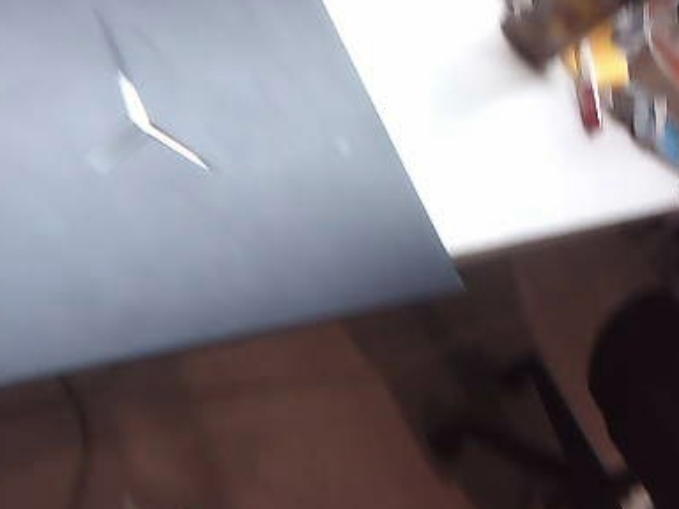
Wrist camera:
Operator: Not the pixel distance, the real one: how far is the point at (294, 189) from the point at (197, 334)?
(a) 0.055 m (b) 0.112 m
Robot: b
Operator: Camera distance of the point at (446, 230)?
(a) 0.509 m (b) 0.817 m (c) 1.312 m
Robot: a
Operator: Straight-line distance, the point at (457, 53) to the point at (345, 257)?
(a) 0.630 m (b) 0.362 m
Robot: b
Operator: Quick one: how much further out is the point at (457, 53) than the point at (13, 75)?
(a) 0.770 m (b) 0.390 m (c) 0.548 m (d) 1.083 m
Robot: b
